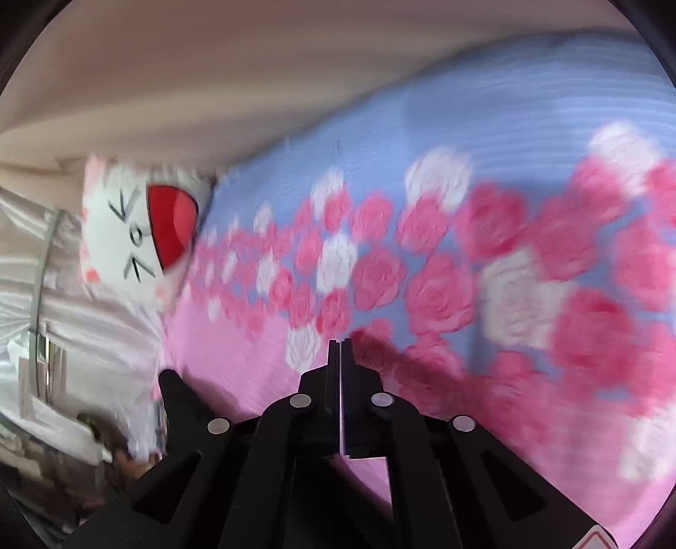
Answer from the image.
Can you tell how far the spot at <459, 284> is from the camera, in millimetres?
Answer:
108
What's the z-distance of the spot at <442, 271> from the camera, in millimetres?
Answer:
116
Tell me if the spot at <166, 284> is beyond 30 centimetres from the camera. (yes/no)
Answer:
Yes
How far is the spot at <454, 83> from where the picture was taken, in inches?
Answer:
5.2
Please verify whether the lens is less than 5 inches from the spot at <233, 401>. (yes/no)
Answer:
No
